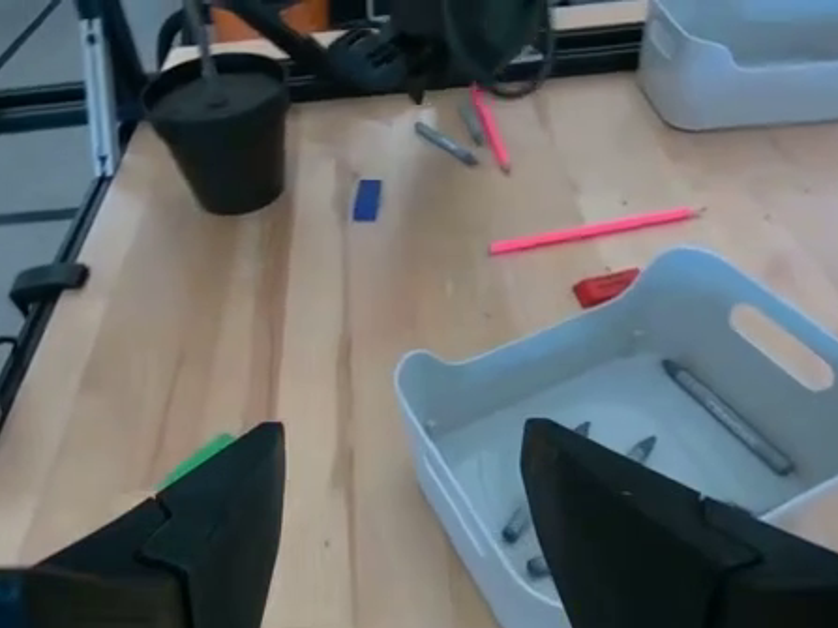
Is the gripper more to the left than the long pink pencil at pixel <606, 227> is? Yep
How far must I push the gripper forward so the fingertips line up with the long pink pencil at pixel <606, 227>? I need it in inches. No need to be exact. Something like 15 inches.
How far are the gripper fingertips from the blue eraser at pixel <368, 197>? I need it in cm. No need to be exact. The blue eraser at pixel <368, 197> is 44 centimetres away.
